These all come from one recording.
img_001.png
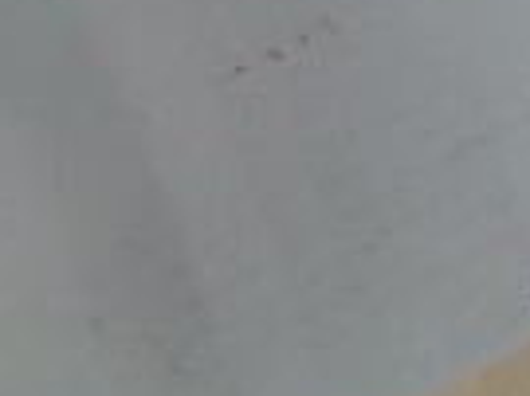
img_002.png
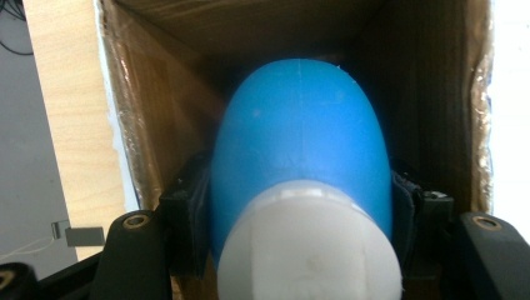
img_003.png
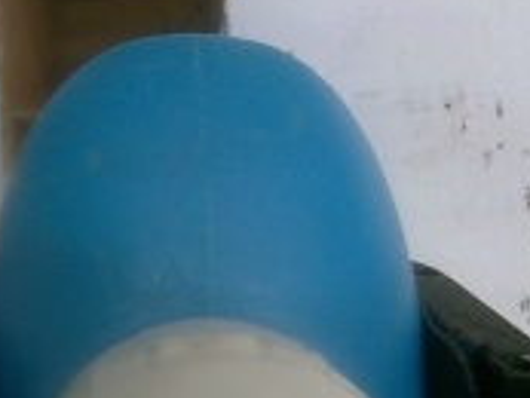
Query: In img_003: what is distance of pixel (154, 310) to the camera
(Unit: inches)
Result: 2.8 inches
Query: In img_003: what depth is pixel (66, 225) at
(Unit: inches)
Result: 3.0 inches
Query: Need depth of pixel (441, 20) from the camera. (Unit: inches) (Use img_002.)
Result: 3.0 inches
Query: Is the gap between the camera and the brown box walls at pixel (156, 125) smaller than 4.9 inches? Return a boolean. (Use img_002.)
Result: true
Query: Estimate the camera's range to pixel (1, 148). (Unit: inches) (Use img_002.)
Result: 41.4 inches
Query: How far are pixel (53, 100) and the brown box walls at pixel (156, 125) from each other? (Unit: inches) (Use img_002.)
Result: 10.6 inches
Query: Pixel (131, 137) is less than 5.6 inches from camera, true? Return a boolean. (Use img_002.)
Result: true
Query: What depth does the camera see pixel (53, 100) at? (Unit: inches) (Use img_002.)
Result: 11.1 inches
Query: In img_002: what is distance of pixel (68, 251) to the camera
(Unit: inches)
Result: 41.9 inches
